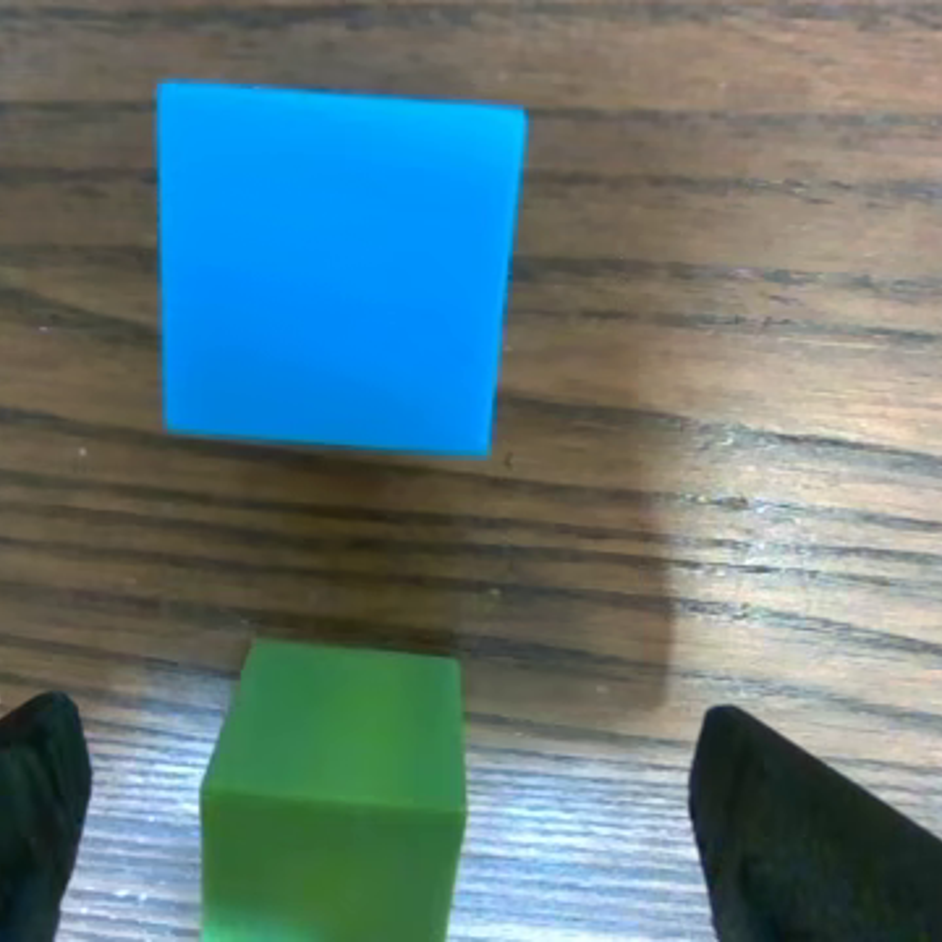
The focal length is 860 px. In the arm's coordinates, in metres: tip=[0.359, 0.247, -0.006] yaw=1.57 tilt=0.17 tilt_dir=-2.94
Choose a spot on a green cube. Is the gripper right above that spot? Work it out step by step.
Green cube: at (331, 788)
Where the gripper would land: (386, 743)
Gap right in the image ~ -0.005 m
Gap up in the image ~ 0.007 m (measured in the arm's xy plane; from this camera angle, the point appears below the landing spot)
Image right, in the arm's axes = (cos(yaw), sin(yaw)) = (cos(1.57), sin(1.57)) = (0.001, 1.000)
Image up, in the arm's axes = (-sin(yaw), cos(yaw)) = (-1.000, 0.001)
Move = gap right * image right + gap up * image up = -0.005 * (0.001, 1.000) + 0.007 * (-1.000, 0.001) = (-0.007, -0.005) m
Target = tip + move = (0.359, 0.247) + (-0.007, -0.005) = (0.352, 0.242) m
Distance to move = sqrt((-0.007)**2 + (-0.005)**2) = 0.009 m
Lined up (within 0.02 m)? 0.009 < 0.02, so yes
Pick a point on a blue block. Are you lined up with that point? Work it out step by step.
Blue block: at (338, 194)
Where the gripper would land: (386, 743)
Gap right in the image ~ -0.004 m
Gap up in the image ~ 0.061 m
Image right, in the arm's axes = (cos(yaw), sin(yaw)) = (cos(1.57), sin(1.57)) = (0.001, 1.000)
Image up, in the arm's axes = (-sin(yaw), cos(yaw)) = (-1.000, 0.001)
Move = gap right * image right + gap up * image up = -0.004 * (0.001, 1.000) + 0.061 * (-1.000, 0.001) = (-0.061, -0.004) m
Target = tip + move = (0.359, 0.247) + (-0.061, -0.004) = (0.298, 0.243) m
Distance to move = sqrt((-0.061)**2 + (-0.004)**2) = 0.061 m
Lined up (within 0.02 m)? 0.061 >= 0.02, so no
